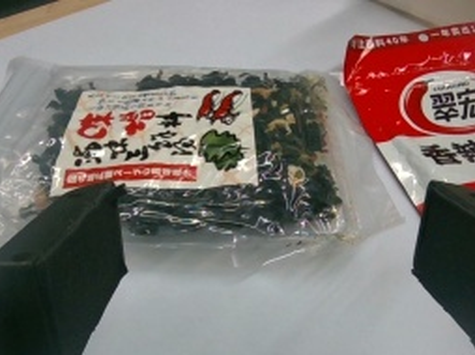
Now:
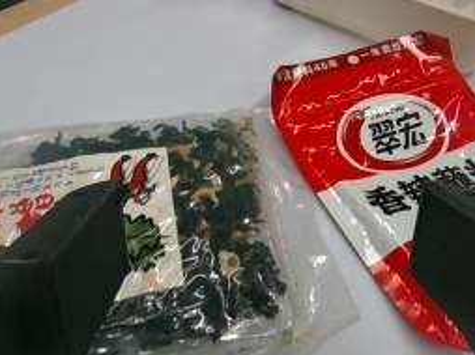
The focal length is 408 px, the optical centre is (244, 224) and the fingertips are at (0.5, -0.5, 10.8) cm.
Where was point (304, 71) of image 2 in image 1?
[377, 43]
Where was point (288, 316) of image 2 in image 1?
[342, 223]
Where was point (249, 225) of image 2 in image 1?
[315, 152]
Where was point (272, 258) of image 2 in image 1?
[332, 179]
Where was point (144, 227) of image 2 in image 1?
[228, 139]
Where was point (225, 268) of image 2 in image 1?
[292, 178]
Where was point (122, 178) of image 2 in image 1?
[212, 105]
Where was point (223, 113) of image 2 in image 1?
[300, 72]
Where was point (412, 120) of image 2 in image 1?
[472, 95]
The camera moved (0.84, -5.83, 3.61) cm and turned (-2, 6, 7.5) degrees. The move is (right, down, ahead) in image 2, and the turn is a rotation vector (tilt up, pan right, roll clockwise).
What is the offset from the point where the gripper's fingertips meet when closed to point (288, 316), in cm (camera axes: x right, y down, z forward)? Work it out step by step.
Same point in image 1: (342, 223)
Lens distortion: small
Without the rotation = (342, 223) rotated by (2, -6, -7.5) degrees = (296, 199)
Shift in y = 199 − 316 = -117 px
Pixels from centre = 199 − 224 = -25 px
Depth = (focal length × move down − pixels from centre × move ahead) / shift = (408 × (-5.83) − (-25) × 3.61) / (-117) = (-2378.64 − (-90.25)) / (-117) = -2288.39 / (-117) = 19.6 cm
Right of the camera = (x − centre x) × depth / focal length = (288 − 244) × 19.6 / 408 = 2.1 cm
Down from the camera = (y − centre y) × depth / focal length = (316 − 224) × 19.6 / 408 = 4.4 cm
From the fingertips = (right, down, depth) − fingertips = (2.1, 4.4, 19.6) − (0.5, -0.5, 10.8) = (1.6, 4.9, 8.8) cm
Would closing now pinch that exact spot? no
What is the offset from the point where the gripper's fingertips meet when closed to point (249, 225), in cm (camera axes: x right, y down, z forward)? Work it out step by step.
Same point in image 1: (315, 152)
Lens distortion: small
Without the rotation = (315, 152) rotated by (2, -6, -7.5) degrees = (261, 132)
Shift in y = 132 − 225 = -93 px
Pixels from centre = 132 − 224 = -92 px
Depth = (focal length × move down − pixels from centre × move ahead) / shift = (408 × (-5.83) − (-92) × 3.61) / (-93) = (-2378.64 − (-332.12)) / (-93) = -2046.52 / (-93) = 22.0 cm
Right of the camera = (x − centre x) × depth / focal length = (249 − 244) × 22.0 / 408 = 0.3 cm
Down from the camera = (y − centre y) × depth / focal length = (225 − 224) × 22.0 / 408 = 0.1 cm
From the fingertips = (right, down, depth) − fingertips = (0.3, 0.1, 22.0) − (0.5, -0.5, 10.8) = (-0.2, 0.6, 11.2) cm
Would closing now pinch that exact spot? no
